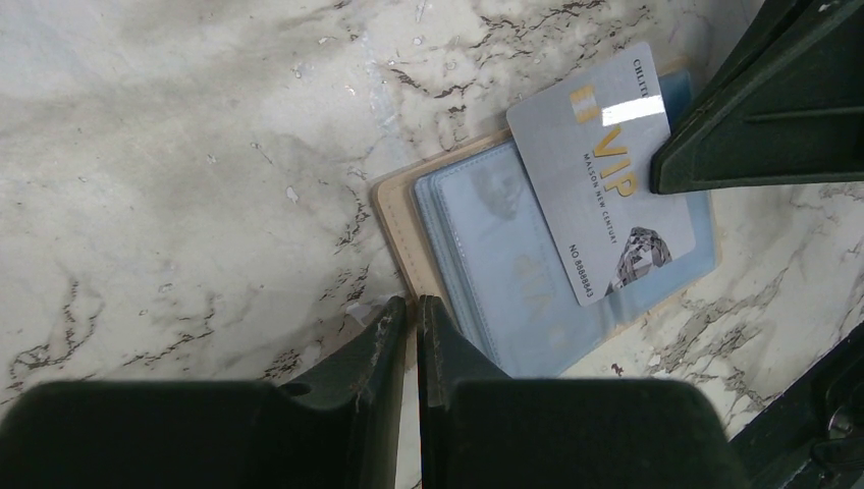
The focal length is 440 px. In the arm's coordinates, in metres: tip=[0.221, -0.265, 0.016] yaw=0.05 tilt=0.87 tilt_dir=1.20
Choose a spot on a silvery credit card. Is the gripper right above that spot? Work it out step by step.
Silvery credit card: at (589, 126)
Spot straight below the gripper: (407, 301)
Offset right in the image ~ 0.061 m
Offset up in the image ~ 0.061 m
Image right, in the arm's axes = (cos(yaw), sin(yaw)) = (cos(0.05), sin(0.05)) = (0.999, 0.050)
Image up, in the arm's axes = (-sin(yaw), cos(yaw)) = (-0.050, 0.999)
Move = offset right * image right + offset up * image up = 0.061 * (0.999, 0.050) + 0.061 * (-0.050, 0.999) = (0.058, 0.064) m
Goal = tip + move = (0.221, -0.265) + (0.058, 0.064) = (0.279, -0.201) m
Length of the move = sqrt(0.058**2 + 0.064**2) = 0.086 m
Lined up (within 0.02 m)? 0.086 >= 0.02, so no
